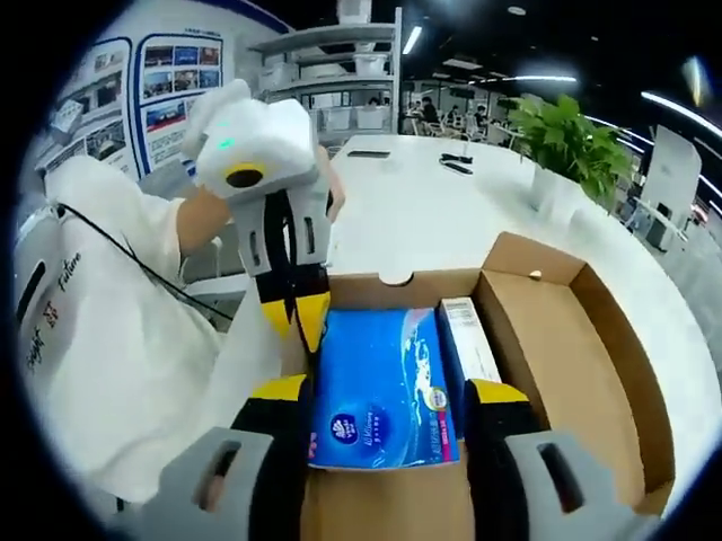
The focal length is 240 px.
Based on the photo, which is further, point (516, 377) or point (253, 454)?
point (516, 377)

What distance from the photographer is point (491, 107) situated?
381.6cm

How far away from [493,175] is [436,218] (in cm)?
50.7

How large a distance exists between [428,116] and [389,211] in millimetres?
4812

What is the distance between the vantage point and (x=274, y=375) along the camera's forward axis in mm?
210

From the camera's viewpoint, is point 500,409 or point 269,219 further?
point 269,219

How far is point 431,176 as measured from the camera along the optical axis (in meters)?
0.68

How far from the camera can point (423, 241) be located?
0.39 metres

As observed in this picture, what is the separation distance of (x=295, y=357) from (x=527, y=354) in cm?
15.8

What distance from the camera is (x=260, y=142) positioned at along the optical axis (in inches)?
3.87

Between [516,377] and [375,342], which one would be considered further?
[375,342]

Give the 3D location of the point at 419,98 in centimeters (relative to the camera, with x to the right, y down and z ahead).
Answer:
(82.8, -375.3, 399.1)

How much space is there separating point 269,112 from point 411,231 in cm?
33.4

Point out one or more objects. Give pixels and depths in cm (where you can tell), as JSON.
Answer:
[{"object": "white carton", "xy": [466, 344], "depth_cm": 16.8}, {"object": "white desk", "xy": [423, 221], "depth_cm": 44.8}, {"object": "blue tissue pack", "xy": [381, 389], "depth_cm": 14.7}, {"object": "potted plant", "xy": [568, 140]}, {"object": "open shoe box", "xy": [615, 338]}]

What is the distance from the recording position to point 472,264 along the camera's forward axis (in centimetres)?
35.2

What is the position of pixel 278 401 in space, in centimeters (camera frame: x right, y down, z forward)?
(-3.9, 4.8, 7.5)

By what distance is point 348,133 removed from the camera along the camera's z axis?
1.88m

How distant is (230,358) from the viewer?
0.717 ft
